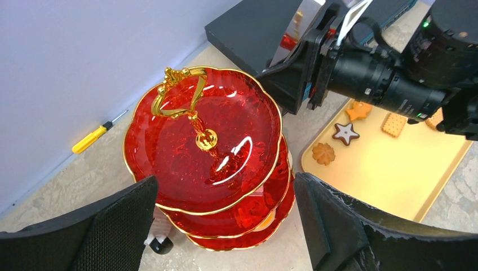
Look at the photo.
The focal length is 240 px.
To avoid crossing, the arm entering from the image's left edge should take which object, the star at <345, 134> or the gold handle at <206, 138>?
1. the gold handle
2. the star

1

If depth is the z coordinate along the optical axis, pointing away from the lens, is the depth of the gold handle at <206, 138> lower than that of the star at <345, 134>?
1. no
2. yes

2

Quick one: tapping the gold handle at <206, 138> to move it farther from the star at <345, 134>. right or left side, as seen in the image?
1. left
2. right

2

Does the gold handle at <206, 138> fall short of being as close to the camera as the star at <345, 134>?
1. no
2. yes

1

